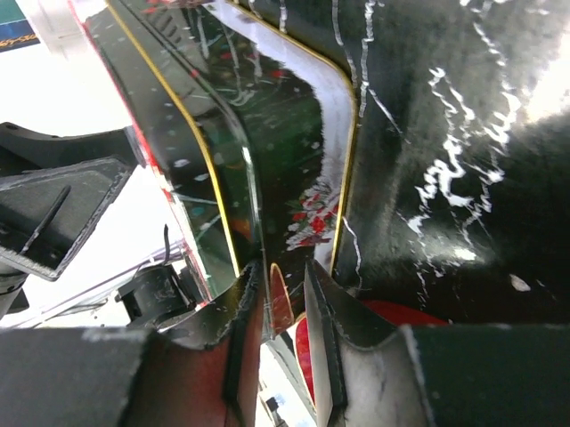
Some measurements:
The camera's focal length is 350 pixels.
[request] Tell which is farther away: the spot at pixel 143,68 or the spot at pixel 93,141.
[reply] the spot at pixel 93,141
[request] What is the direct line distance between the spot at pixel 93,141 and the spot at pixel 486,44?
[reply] 279 mm
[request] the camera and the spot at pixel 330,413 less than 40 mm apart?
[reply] no
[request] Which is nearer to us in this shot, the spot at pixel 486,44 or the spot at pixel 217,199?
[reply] the spot at pixel 486,44
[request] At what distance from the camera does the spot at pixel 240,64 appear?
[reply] 121 mm
